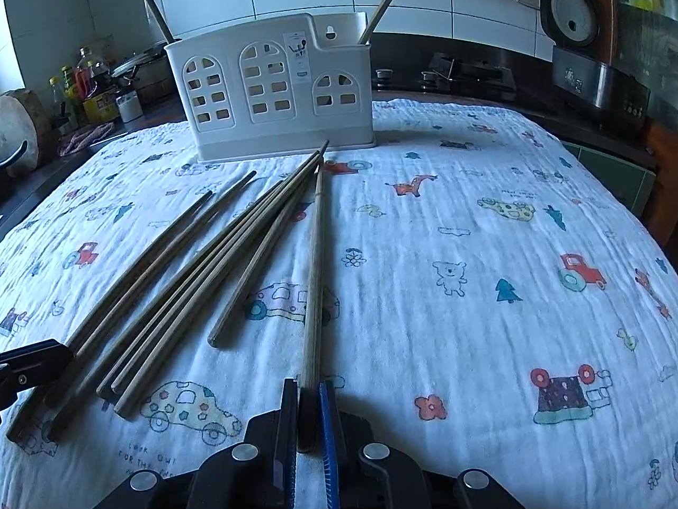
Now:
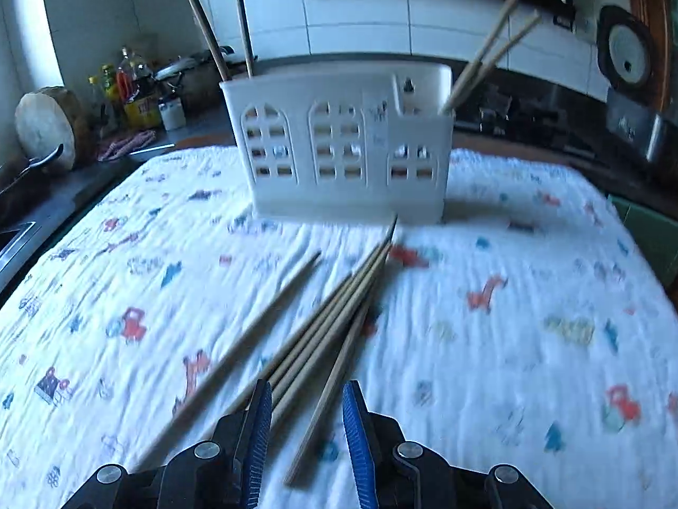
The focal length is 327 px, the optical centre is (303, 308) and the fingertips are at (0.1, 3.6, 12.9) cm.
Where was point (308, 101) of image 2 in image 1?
[238, 47]
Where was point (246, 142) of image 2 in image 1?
[187, 93]
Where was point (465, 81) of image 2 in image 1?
[374, 15]
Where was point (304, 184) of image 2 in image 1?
[240, 123]
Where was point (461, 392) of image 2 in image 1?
[393, 253]
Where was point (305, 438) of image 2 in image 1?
[231, 298]
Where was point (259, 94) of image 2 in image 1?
[196, 48]
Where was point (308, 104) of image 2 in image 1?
[238, 50]
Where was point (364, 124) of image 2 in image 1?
[287, 60]
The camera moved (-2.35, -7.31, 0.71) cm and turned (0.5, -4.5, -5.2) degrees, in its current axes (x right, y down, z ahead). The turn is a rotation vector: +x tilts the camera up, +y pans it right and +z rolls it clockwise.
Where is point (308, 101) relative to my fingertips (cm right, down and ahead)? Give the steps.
Match in image 1: (238, 47)
Lens distortion: too large to triangulate
Depth by eye ≈ 21.7 cm
Right of the camera ≈ 0.4 cm
Down from the camera ≈ -16.0 cm
Offset = (right, down, depth) − fingertips = (0.4, -16.0, 21.7) − (0.1, 3.6, 12.9) = (0.3, -19.6, 8.8) cm
Between the fingers? no
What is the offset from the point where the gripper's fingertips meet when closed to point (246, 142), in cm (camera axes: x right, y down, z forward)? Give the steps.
Match in image 1: (187, 93)
Lens distortion: too large to triangulate
Depth by eye ≈ 26.3 cm
Right of the camera ≈ -5.1 cm
Down from the camera ≈ -14.9 cm
Offset = (right, down, depth) − fingertips = (-5.1, -14.9, 26.3) − (0.1, 3.6, 12.9) = (-5.2, -18.5, 13.4) cm
Between the fingers? no
